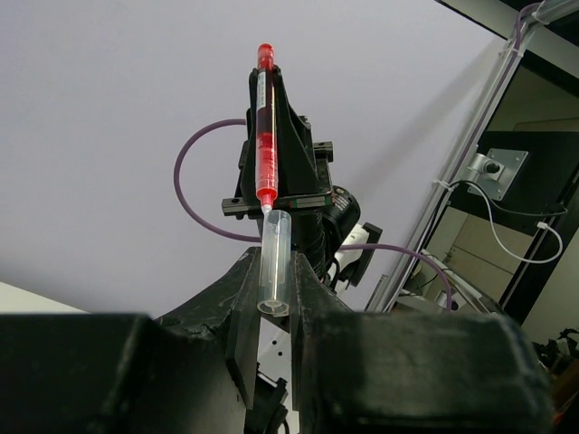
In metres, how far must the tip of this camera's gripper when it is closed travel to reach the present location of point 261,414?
0.422

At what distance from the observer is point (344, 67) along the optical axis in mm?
715

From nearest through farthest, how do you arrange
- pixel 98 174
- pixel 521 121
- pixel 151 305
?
1. pixel 98 174
2. pixel 151 305
3. pixel 521 121

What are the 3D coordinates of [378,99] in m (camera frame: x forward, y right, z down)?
(0.733, 0.184, -0.249)

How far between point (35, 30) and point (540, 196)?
1.007 meters

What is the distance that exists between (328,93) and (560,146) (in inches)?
18.41

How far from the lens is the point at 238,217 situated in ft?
0.878

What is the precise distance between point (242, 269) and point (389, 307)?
0.750 metres

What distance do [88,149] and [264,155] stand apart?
2.244 ft

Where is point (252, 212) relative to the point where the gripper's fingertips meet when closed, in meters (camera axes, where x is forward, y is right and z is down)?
(0.106, -0.020, -0.023)

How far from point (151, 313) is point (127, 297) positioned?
0.210 ft

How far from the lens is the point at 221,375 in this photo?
2.53 inches

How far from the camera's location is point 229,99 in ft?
2.334

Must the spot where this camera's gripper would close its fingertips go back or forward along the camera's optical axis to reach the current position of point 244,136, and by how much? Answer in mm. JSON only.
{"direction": "forward", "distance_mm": 580}

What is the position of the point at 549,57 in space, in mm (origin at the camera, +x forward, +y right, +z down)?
(3133, 2317, -1453)

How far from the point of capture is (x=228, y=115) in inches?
28.27

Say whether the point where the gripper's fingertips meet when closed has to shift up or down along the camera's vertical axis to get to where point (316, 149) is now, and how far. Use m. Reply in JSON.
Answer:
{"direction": "up", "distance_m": 0.080}

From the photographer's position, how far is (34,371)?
1.20 inches

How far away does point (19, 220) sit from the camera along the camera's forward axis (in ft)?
2.383

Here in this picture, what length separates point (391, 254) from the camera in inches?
31.84

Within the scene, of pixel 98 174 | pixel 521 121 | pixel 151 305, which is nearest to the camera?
pixel 98 174

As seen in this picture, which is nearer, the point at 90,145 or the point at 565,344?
the point at 90,145

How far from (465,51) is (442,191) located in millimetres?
292

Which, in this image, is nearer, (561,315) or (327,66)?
(327,66)

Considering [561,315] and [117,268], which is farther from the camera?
[561,315]

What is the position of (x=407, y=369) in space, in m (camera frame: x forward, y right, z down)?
(0.031, 0.010, 0.013)

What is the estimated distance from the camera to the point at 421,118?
0.749 metres
